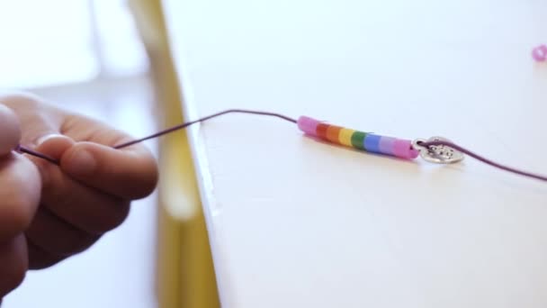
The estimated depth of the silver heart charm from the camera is 29 cm.
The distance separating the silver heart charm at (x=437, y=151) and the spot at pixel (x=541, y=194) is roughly 3 cm.
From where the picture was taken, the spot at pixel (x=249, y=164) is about 30 cm away.
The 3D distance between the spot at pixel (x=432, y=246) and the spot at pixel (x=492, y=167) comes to 4 cm.
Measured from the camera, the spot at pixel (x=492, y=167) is 29 cm away.
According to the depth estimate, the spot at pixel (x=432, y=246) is 26 cm from the camera.
